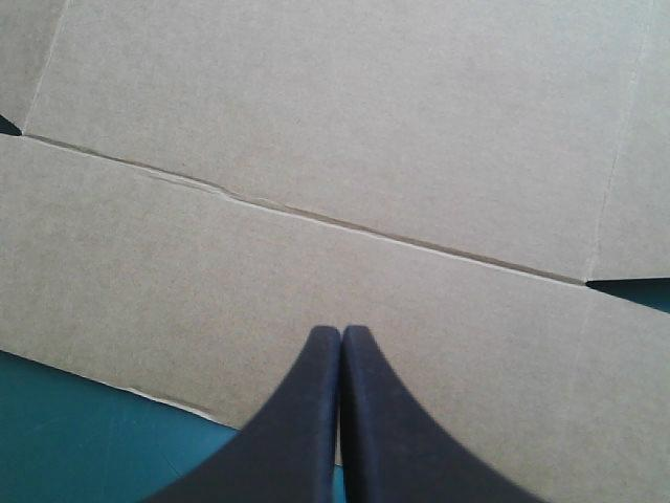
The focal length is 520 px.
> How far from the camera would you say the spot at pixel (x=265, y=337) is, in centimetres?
25.8 cm
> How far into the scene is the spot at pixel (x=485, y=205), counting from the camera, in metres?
0.269 m
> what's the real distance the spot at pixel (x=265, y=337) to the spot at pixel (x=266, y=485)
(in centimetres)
20.0 cm
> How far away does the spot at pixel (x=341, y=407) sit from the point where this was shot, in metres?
0.102 m
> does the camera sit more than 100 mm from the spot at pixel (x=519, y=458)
Yes
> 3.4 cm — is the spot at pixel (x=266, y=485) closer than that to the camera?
No
